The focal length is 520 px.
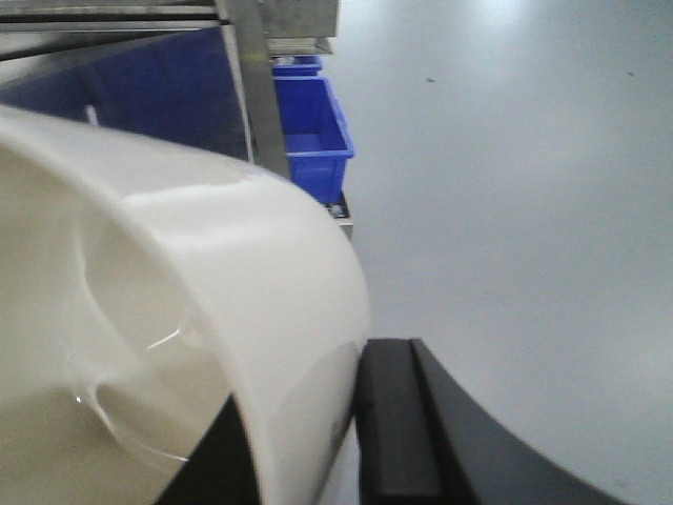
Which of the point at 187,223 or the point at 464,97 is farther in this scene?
the point at 464,97

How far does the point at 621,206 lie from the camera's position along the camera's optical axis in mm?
1515

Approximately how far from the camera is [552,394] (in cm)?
100.1

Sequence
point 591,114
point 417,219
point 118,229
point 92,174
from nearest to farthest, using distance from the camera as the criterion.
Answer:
point 92,174 < point 118,229 < point 417,219 < point 591,114

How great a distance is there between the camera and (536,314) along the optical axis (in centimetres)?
120.7

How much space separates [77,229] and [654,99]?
252.7cm

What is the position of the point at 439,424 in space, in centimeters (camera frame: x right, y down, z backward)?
(1.7, 3.0, -8.5)

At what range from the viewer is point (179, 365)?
0.17 metres

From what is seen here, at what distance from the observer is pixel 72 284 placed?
16.1 centimetres

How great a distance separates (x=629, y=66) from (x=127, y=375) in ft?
10.46

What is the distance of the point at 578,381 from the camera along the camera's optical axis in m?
1.00

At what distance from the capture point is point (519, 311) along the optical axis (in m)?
1.16

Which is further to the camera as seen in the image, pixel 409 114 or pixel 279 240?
pixel 409 114

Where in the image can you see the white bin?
[159, 263]

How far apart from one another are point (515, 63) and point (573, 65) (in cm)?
38.5

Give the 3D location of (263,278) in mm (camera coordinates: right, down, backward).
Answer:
(-13, 7, -91)

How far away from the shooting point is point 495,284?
1.28 metres

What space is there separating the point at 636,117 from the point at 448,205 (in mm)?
1010
